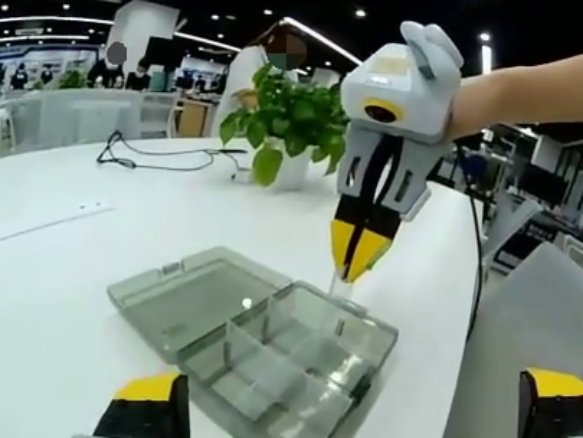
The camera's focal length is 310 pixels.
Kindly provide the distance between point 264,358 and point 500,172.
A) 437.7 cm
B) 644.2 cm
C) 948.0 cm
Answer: A) 437.7 cm
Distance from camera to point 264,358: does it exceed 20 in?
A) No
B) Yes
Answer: A) No
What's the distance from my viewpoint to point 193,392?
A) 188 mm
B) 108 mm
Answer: A) 188 mm
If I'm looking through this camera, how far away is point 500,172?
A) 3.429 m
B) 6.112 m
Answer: A) 3.429 m
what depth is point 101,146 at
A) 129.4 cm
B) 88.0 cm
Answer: B) 88.0 cm
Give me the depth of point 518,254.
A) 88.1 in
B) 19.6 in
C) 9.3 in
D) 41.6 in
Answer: A) 88.1 in
